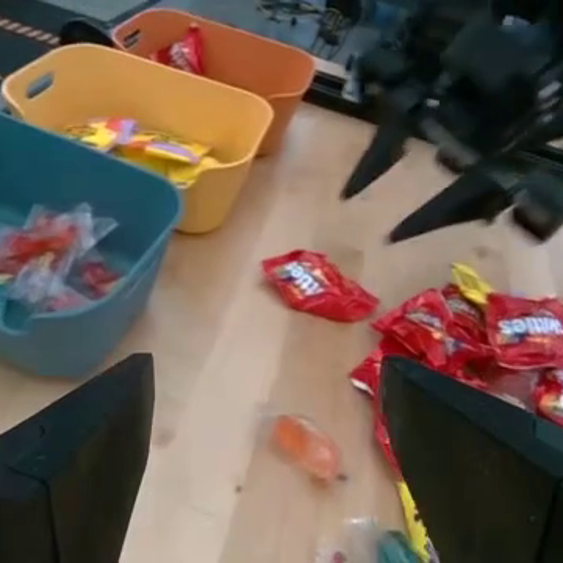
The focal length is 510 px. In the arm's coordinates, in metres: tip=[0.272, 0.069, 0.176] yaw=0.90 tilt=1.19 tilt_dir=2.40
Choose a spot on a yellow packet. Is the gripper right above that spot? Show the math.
Yellow packet: at (474, 288)
Spot straight below the gripper: below the picture
Offset right in the picture: about 0.211 m
Offset up in the picture: about 0.229 m
Picture right, in the arm's axes = (cos(yaw), sin(yaw)) = (cos(0.90), sin(0.90)) = (0.622, 0.783)
Picture up, in the arm's axes = (-sin(yaw), cos(yaw)) = (-0.783, 0.622)
Move = offset right * picture right + offset up * picture up = 0.211 * (0.622, 0.783) + 0.229 * (-0.783, 0.622) = (-0.048, 0.308) m
Goal = tip + move = (0.272, 0.069) + (-0.048, 0.308) = (0.224, 0.377) m
Distance to move = sqrt((-0.048)^2 + 0.308^2) = 0.312 m
Lined up (within 0.02 m)? 0.312 >= 0.02, so no
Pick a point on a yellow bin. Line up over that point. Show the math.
Yellow bin: at (86, 83)
Spot straight below the gripper: below the picture
Offset right in the picture: about -0.131 m
Offset up in the picture: about 0.413 m
Picture right, in the arm's axes = (cos(yaw), sin(yaw)) = (cos(0.90), sin(0.90)) = (0.622, 0.783)
Picture up, in the arm's axes = (-sin(yaw), cos(yaw)) = (-0.783, 0.622)
Move = offset right * picture right + offset up * picture up = -0.131 * (0.622, 0.783) + 0.413 * (-0.783, 0.622) = (-0.405, 0.154) m
Goal = tip + move = (0.272, 0.069) + (-0.405, 0.154) = (-0.133, 0.223) m
Distance to move = sqrt((-0.405)^2 + 0.154^2) = 0.433 m
Lined up already (within 0.02 m)? 0.433 >= 0.02, so no
